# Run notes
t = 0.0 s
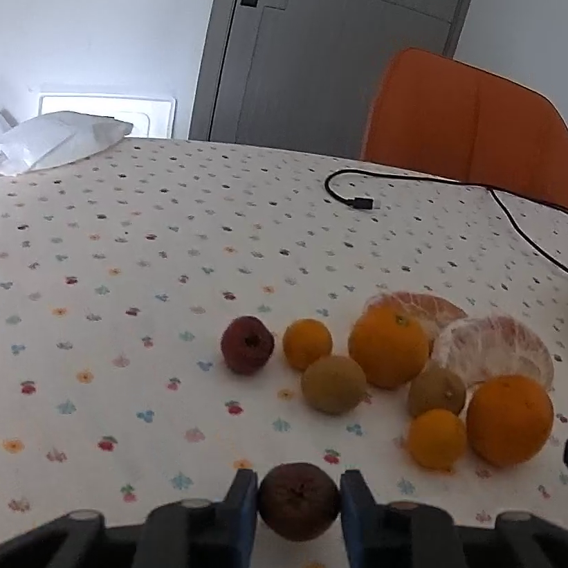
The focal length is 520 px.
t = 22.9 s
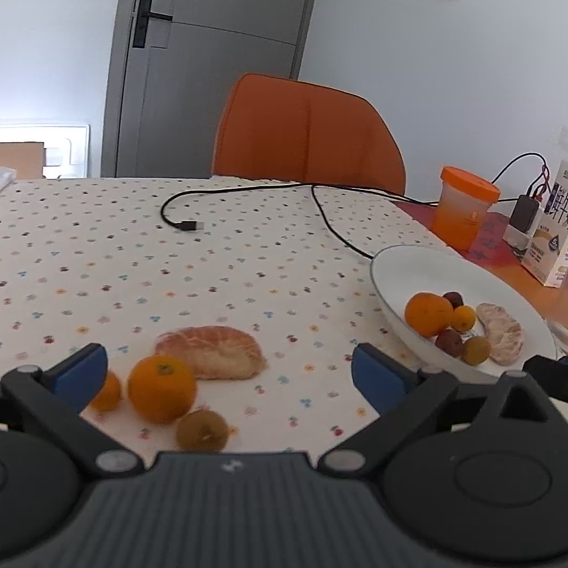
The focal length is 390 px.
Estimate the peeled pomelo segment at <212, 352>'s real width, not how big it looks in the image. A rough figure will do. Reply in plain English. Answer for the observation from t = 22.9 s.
36mm or so.
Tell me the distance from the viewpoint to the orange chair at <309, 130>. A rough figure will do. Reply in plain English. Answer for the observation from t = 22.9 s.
Maybe 845mm.
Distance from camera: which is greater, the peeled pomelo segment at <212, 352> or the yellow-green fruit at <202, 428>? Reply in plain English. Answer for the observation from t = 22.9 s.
That would be the peeled pomelo segment.
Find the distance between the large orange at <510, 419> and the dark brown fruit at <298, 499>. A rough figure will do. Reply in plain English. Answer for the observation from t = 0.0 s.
Roughly 119mm in a straight line.
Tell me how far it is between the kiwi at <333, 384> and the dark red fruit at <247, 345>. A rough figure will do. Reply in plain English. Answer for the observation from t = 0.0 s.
Approximately 42mm.
